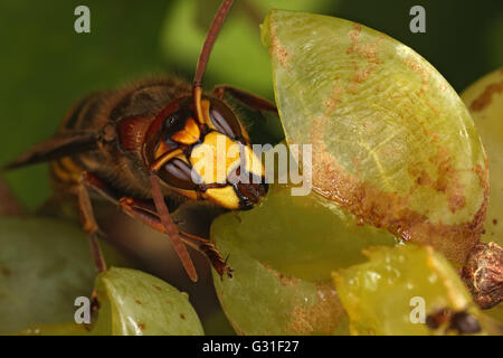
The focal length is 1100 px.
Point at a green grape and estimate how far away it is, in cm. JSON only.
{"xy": [380, 129], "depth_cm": 5.7}
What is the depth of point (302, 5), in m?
0.07
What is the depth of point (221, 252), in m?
0.06
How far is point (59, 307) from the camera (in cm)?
6.9
